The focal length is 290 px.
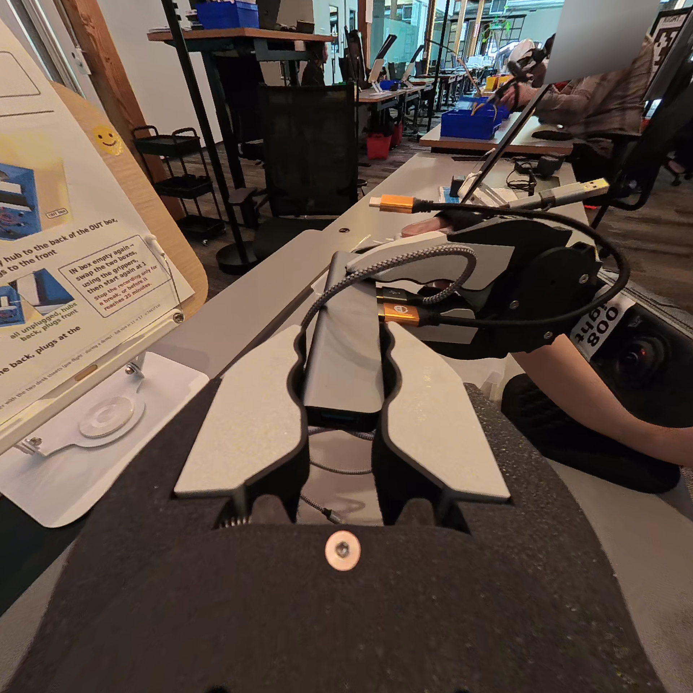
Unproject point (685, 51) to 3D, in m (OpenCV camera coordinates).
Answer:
(1.290, -1.120, 1.105)

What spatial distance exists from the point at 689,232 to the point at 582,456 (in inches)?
135.76

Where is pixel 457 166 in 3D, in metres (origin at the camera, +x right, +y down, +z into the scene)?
(0.544, -0.883, 1.429)

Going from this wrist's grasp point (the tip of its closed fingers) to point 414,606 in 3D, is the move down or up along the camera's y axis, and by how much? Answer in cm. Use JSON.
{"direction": "down", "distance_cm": 4.7}

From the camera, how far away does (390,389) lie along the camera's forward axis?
0.102 meters

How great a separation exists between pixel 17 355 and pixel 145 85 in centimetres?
553.8

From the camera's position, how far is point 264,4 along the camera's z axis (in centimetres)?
193.0

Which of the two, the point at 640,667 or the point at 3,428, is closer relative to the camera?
the point at 640,667

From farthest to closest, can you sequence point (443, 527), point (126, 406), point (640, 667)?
1. point (126, 406)
2. point (443, 527)
3. point (640, 667)

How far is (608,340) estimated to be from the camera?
159 mm

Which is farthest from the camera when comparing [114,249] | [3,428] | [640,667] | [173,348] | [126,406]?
[173,348]

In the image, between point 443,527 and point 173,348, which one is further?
point 173,348

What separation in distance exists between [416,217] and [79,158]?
884 millimetres

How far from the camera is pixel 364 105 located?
379.6cm

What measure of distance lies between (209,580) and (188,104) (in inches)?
244.20

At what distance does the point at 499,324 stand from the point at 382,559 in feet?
0.559

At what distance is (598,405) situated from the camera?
12.30 inches

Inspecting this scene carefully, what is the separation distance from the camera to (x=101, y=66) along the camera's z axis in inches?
76.94

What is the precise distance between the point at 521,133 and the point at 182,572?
2.281 m

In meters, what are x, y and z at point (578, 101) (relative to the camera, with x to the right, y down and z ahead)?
(1.167, -1.234, 1.463)

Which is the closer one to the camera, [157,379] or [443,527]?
[443,527]

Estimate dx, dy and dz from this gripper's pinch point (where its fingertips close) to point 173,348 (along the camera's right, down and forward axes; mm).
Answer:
(-293, 11, 350)

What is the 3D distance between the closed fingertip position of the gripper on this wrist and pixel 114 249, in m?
0.289

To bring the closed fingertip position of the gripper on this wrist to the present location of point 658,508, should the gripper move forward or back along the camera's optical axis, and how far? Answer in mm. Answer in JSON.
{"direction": "forward", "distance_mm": 167}

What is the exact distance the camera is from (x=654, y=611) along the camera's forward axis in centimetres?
25.3

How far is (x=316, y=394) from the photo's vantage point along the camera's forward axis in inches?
3.80

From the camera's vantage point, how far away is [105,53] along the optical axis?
194.8 cm
